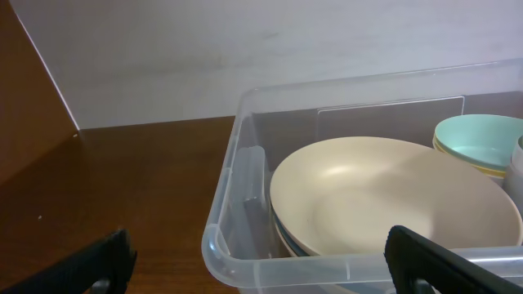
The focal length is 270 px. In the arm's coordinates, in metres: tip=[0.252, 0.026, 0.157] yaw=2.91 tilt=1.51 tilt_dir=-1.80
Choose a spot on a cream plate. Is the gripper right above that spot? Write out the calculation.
Cream plate: pixel (356, 184)
Spot straight below the gripper: below the image
Gap right in the image ≈ 0.100 m
Gap up in the image ≈ 0.191 m
Image right, in the arm's axes = (cos(yaw), sin(yaw)) = (cos(2.91), sin(2.91)) = (-0.973, 0.230)
Image up, in the arm's axes = (-sin(yaw), cos(yaw)) = (-0.230, -0.973)
Move = gap right × image right + gap up × image up = 0.100 × (-0.973, 0.230) + 0.191 × (-0.230, -0.973) = (-0.141, -0.163) m
Goal = tip + move = (0.252, 0.026) + (-0.141, -0.163) = (0.111, -0.137) m
Distance to move = √((-0.141)² + (-0.163)²) = 0.216 m
Lined up (within 0.02 m)? 0.216 ≥ 0.02, so no
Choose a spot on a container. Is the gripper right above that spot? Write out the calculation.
Container: pixel (393, 105)
Spot straight below the gripper: below the image
Gap right in the image ≈ 0.168 m
Gap up in the image ≈ 0.267 m
Image right, in the arm's axes = (cos(yaw), sin(yaw)) = (cos(2.91), sin(2.91)) = (-0.973, 0.230)
Image up, in the arm's axes = (-sin(yaw), cos(yaw)) = (-0.230, -0.973)
Move = gap right × image right + gap up × image up = 0.168 × (-0.973, 0.230) + 0.267 × (-0.230, -0.973) = (-0.225, -0.221) m
Goal = tip + move = (0.252, 0.026) + (-0.225, -0.221) = (0.027, -0.195) m
Distance to move = √((-0.225)² + (-0.221)²) = 0.315 m
Lined up (within 0.02 m)? 0.315 ≥ 0.02, so no
